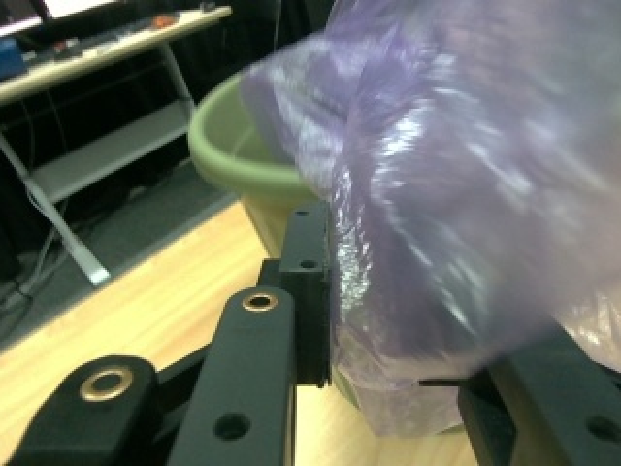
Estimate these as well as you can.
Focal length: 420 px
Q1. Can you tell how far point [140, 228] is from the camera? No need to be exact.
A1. 75in.

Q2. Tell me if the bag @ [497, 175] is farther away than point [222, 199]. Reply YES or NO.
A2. NO.

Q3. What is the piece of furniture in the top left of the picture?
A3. It is a desk with a light-coloured top and metal legs.

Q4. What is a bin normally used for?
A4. It is normally used for holding trash.

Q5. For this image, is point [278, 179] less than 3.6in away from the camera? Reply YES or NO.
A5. NO.

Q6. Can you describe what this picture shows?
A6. A dark gripper is holding a translucent purple plastic bag by a green bin on a light wooden surface, with a desk in the background.

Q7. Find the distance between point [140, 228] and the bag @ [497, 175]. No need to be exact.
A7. 78in.

